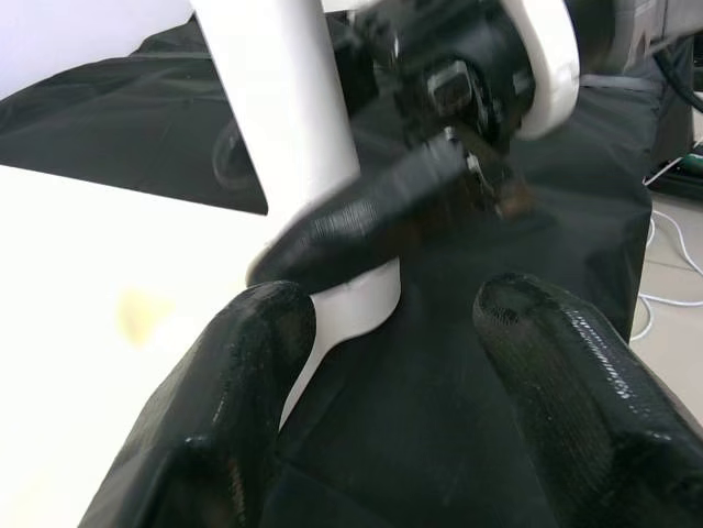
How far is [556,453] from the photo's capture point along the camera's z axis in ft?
0.224

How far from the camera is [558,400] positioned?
0.067 metres

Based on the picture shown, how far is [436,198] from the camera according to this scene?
4.54 inches

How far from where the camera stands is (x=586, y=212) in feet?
0.826

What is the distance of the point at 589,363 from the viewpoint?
6.3 cm

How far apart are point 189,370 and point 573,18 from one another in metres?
0.137

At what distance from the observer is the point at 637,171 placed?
10.73 inches

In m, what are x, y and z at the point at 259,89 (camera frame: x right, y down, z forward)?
(-0.031, -0.056, 0.145)

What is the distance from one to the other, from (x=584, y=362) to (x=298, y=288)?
55mm

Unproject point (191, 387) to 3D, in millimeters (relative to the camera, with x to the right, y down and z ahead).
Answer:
(-22, 17, 61)

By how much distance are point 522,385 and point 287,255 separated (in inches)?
2.75

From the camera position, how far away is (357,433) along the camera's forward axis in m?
0.183

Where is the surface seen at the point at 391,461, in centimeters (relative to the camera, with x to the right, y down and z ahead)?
(1.5, 7.8, 17.3)

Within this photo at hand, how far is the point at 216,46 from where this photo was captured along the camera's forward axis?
0.144m

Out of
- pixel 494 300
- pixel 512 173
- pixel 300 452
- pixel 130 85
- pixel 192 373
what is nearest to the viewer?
pixel 192 373

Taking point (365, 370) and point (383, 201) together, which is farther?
point (365, 370)

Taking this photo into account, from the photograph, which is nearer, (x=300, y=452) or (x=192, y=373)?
(x=192, y=373)

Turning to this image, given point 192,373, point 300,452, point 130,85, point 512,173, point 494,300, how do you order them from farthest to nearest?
point 130,85
point 300,452
point 512,173
point 494,300
point 192,373

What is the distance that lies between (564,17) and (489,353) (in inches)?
3.74

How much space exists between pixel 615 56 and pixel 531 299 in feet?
0.349

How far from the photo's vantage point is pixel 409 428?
18.1cm

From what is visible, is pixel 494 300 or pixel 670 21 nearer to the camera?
pixel 494 300

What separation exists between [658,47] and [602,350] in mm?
135
